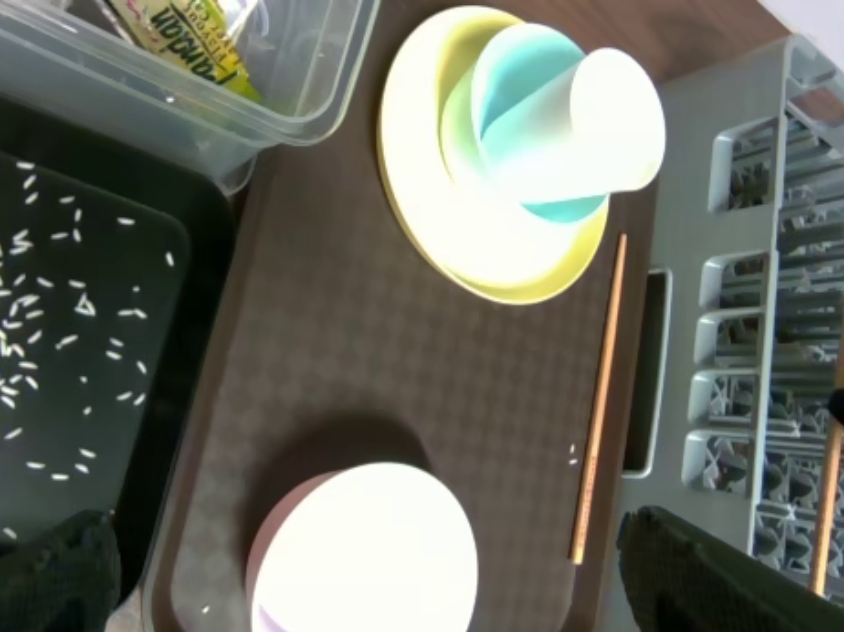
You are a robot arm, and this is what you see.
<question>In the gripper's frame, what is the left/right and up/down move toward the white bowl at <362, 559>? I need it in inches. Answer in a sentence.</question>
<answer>The in-plane displacement from the gripper axis to the white bowl at <362, 559> amounts to 0.1 inches to the left and 7.1 inches down.</answer>
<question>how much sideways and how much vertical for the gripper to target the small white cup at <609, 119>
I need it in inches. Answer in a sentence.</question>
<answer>It needs 5.0 inches to the right and 1.4 inches up.</answer>
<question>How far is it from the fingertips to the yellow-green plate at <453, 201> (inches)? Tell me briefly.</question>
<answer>Estimated at 11.7 inches.</answer>
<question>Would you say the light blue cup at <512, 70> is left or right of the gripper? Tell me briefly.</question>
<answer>The light blue cup at <512, 70>? right.</answer>
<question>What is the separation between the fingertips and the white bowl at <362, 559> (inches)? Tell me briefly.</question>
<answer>Approximately 9.6 inches.</answer>
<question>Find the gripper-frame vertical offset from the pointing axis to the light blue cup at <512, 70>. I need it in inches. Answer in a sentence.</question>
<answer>You need 2.2 inches up.</answer>
